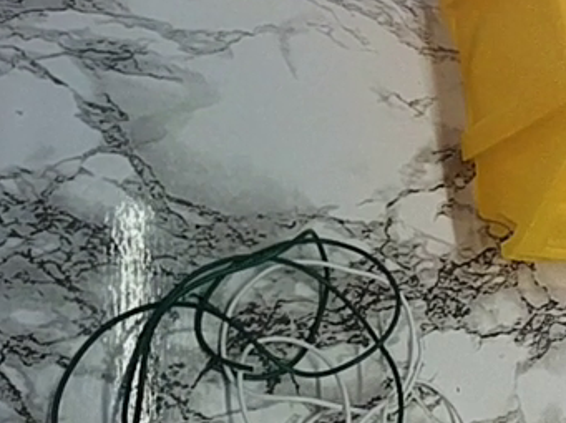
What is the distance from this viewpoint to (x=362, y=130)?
0.236 metres

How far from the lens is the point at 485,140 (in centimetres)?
24.1

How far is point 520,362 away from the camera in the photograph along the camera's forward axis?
23.7cm

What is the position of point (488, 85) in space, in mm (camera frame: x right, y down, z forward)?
(99, -60, 252)

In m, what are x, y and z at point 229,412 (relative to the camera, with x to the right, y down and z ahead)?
(-0.017, 0.067, 0.177)

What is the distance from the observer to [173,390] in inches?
6.76

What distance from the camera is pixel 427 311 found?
22.2 centimetres

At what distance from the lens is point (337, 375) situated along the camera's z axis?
19.7 centimetres

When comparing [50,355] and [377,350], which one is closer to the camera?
[50,355]

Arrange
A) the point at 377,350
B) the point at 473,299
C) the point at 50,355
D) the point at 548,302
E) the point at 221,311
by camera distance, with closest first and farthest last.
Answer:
the point at 50,355, the point at 221,311, the point at 377,350, the point at 473,299, the point at 548,302

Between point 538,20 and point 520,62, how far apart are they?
0.020 meters

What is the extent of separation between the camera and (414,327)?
21.7 cm

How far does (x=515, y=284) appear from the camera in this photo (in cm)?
24.9

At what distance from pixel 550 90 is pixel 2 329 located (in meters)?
0.218

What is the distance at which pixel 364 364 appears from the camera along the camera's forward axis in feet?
0.667

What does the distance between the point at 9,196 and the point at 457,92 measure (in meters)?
0.214

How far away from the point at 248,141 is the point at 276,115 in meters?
0.018

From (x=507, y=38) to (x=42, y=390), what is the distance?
23.8 centimetres

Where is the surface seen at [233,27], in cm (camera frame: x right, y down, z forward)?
(-2.0, -7.7, 22.6)

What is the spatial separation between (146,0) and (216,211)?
0.304 ft

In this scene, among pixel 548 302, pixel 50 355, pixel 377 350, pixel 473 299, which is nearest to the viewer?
pixel 50 355

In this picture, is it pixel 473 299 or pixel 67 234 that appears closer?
pixel 67 234

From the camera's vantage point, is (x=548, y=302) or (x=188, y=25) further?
(x=548, y=302)
